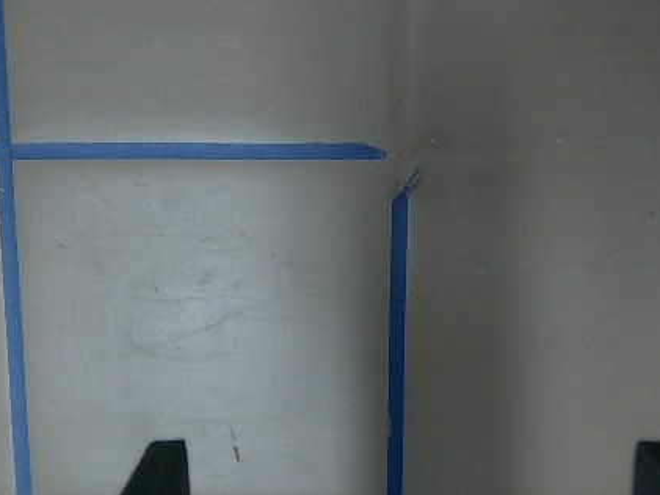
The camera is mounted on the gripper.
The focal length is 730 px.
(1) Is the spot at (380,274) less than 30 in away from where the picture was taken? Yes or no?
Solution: Yes
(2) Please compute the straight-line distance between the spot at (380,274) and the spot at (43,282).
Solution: About 8.2 in
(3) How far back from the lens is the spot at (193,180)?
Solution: About 17.5 in
